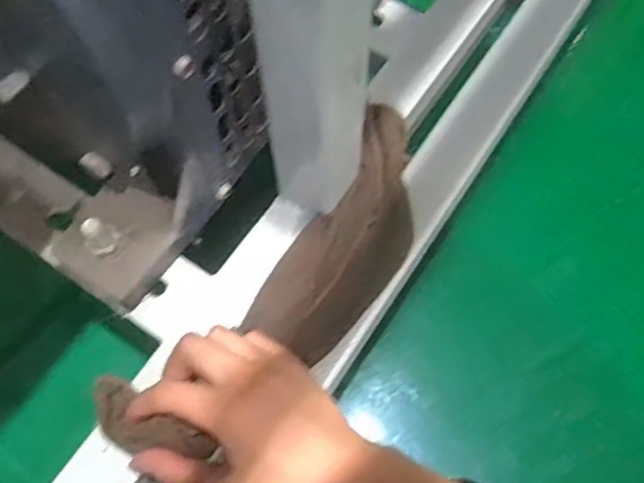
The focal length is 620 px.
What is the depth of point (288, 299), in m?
0.38
